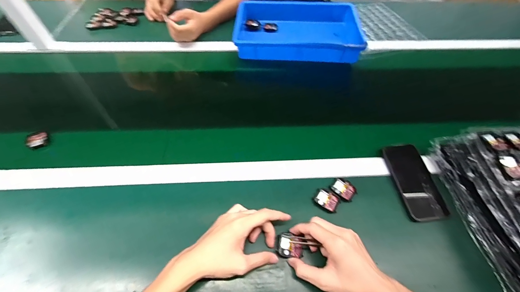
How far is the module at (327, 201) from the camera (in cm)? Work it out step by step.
Edges: (315, 193), (337, 207)
Real size parallel to the image plane ≈ 4.9 cm
Apparent size = √((337 - 315)² + (207 - 193)²) = 26 px
Focal length ≈ 230 px
Depth = focal length · real size / apparent size = 230 · 4.9 / 26 = 43.3 cm
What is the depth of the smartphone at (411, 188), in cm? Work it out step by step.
Edges: (397, 145), (432, 220)
Real size parallel to the image plane ≈ 16.4 cm
Apparent size = √((432 - 397)² + (220 - 145)²) = 83 px
Depth = focal length · real size / apparent size = 230 · 16.4 / 83 = 45.4 cm
